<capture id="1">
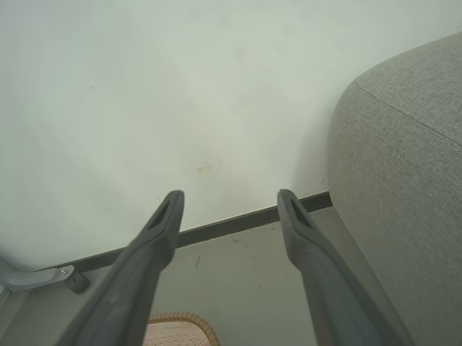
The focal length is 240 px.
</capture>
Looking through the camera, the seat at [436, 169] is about 18.1 cm away.
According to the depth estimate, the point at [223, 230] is 58.9 cm from the camera.
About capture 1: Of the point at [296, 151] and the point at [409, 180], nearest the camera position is the point at [409, 180].
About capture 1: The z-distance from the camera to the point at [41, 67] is 39.0 cm.
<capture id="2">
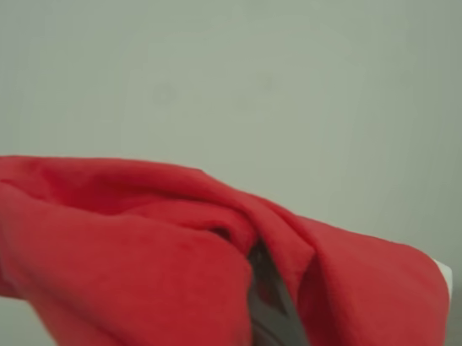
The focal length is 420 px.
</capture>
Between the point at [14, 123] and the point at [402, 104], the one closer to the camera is the point at [14, 123].
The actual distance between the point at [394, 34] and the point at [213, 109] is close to 22.5 cm.
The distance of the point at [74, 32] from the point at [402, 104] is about 37.1 cm.
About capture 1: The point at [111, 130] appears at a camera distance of 45.0 cm.
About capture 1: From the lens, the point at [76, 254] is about 64.2 cm away.
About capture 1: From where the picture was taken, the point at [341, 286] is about 6.3 cm away.
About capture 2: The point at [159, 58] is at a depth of 43.2 cm.
